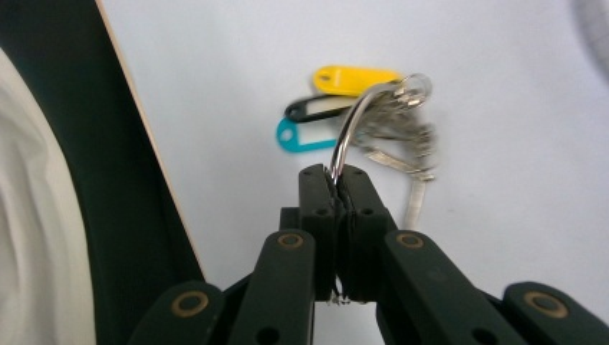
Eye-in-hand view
> Estimate the depth separation of point (25, 66) relative to point (559, 131).
67 mm
> depth from camera for point (99, 239)
246 mm
> Compared with point (402, 121), is point (154, 286) farther from the camera? (Y/N)
Y
> Distance of point (463, 52) from the lens?
166 mm
> Estimate depth: point (198, 177).
183 mm
